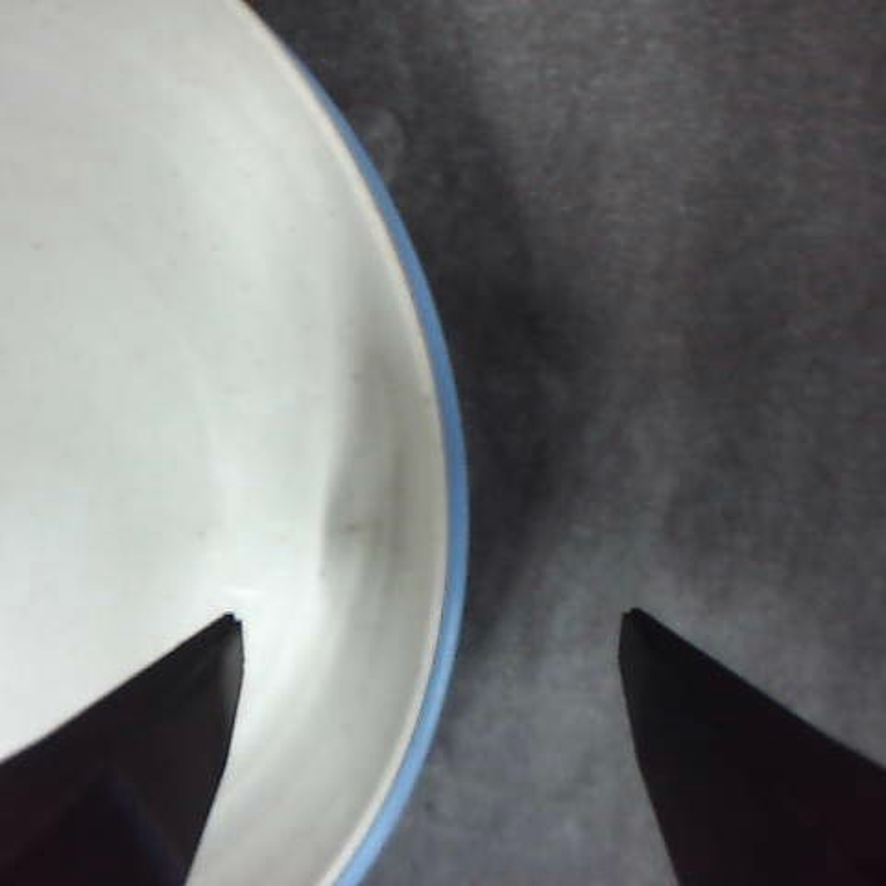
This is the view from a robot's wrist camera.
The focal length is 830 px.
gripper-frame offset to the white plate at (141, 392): 5.4 cm left; 2.5 cm up; 4.2 cm forward
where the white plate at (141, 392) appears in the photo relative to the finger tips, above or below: above
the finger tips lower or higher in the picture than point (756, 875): higher
